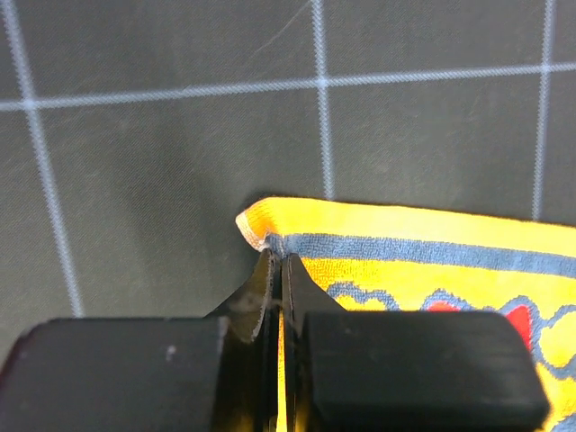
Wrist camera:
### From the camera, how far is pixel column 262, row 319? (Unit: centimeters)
~8.0 centimeters

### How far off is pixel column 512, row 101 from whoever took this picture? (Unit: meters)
~0.157 meters

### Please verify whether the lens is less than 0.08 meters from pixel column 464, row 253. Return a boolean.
False

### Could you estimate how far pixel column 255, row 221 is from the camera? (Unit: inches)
~5.7 inches

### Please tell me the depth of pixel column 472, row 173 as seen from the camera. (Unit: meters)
~0.161 meters

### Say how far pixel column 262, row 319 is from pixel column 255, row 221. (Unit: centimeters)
~6.9 centimeters

